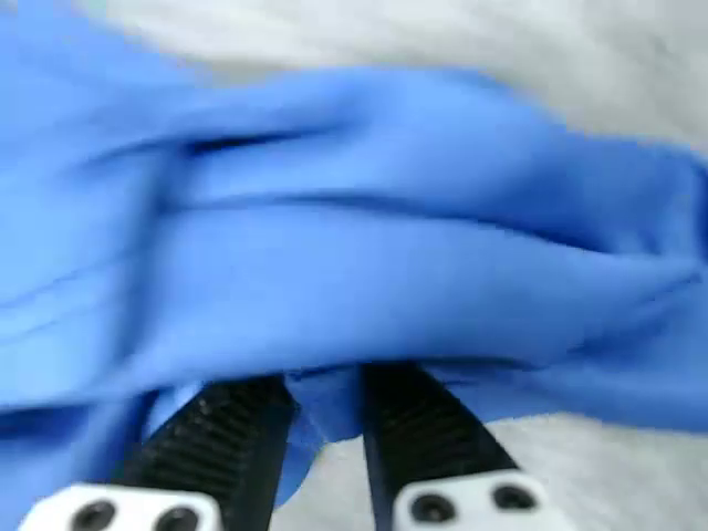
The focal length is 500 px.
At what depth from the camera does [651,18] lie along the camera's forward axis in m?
0.10

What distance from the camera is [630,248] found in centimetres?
11.2

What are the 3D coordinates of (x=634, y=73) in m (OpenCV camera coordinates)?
(0.062, -0.039, 0.107)

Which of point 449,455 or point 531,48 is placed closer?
point 449,455

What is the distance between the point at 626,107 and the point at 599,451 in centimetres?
8.5

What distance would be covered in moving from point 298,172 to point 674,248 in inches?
3.28

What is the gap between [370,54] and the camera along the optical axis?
11.2cm

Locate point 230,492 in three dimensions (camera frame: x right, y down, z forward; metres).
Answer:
(-0.017, 0.036, 0.079)

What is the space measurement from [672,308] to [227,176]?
10.4 centimetres

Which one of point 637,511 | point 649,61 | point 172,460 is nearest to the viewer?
point 172,460

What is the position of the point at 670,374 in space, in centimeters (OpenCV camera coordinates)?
(7.4, 2.6, 11.3)

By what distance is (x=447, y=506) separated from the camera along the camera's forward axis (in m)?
0.07

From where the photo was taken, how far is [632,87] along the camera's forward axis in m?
0.11

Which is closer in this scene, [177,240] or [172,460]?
[172,460]

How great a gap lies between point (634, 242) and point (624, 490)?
6.8 cm

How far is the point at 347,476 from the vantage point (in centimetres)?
13.8

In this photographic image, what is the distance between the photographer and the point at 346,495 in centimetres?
13.9

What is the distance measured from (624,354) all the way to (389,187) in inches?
2.62

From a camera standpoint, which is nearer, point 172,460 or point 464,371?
point 172,460

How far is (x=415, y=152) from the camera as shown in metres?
0.11

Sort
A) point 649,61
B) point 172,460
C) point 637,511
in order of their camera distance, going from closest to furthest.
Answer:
point 172,460 < point 649,61 < point 637,511

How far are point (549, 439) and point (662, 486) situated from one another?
0.03m

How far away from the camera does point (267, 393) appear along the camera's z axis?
0.348 ft
